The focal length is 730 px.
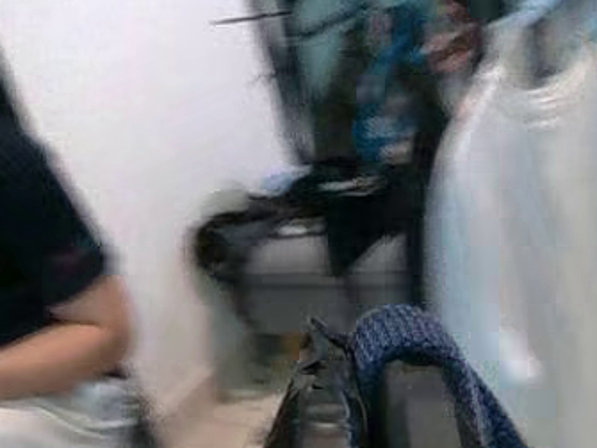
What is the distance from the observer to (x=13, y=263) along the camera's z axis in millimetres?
831

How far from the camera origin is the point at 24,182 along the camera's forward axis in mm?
818

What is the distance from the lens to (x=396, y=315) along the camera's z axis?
97mm

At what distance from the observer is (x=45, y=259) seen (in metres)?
0.826

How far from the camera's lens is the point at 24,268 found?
0.830 m

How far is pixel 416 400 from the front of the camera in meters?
0.078

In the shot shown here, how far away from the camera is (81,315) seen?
84.1 centimetres

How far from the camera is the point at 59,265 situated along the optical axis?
82.8 cm

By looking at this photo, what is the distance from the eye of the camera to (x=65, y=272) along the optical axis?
829mm
